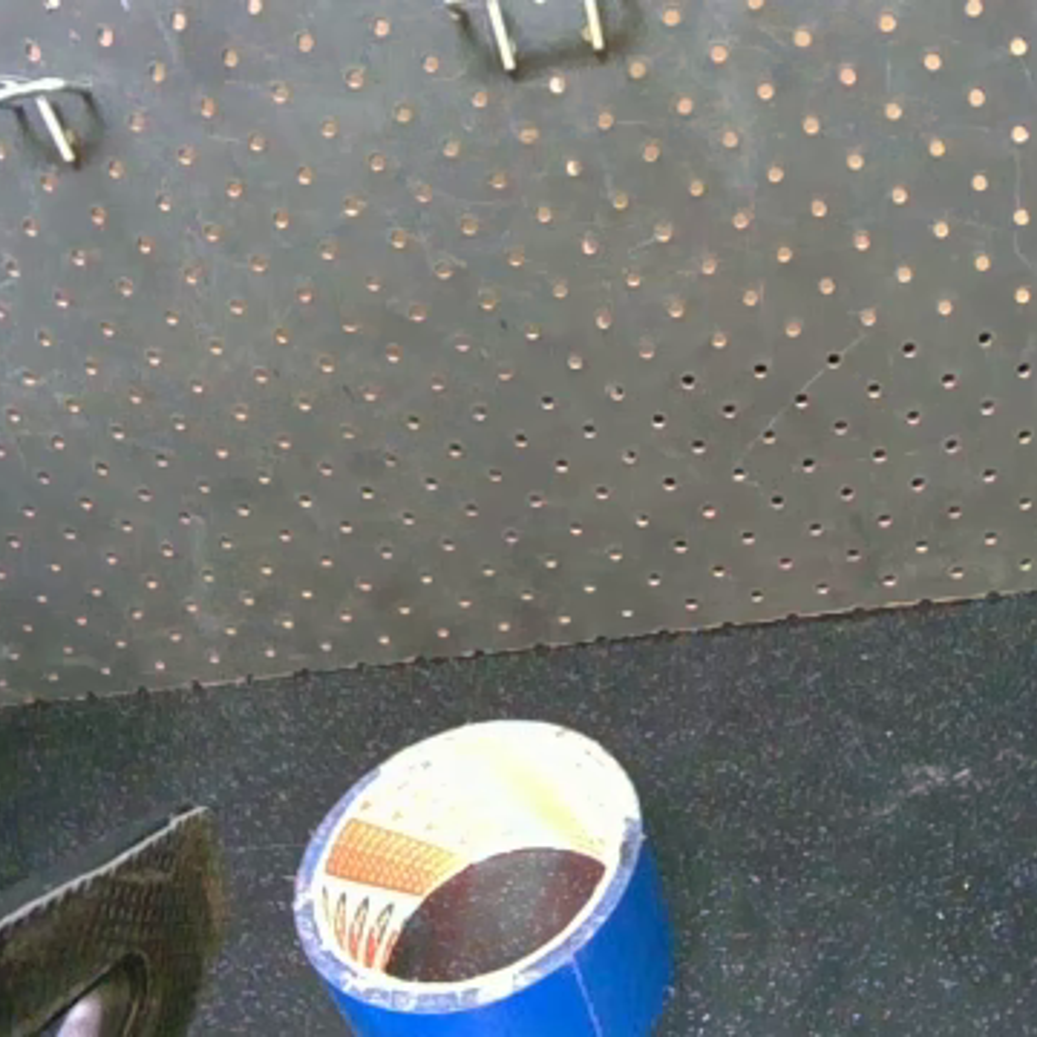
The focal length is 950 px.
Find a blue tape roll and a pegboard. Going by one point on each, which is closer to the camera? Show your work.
Blue tape roll: at (589, 989), depth ≈ 21.3 cm
Pegboard: at (831, 306), depth ≈ 31.5 cm
Comparison: 21.3 < 31.5
Answer: blue tape roll
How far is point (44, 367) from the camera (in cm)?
35.0
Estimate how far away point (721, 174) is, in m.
0.299
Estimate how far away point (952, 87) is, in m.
0.283
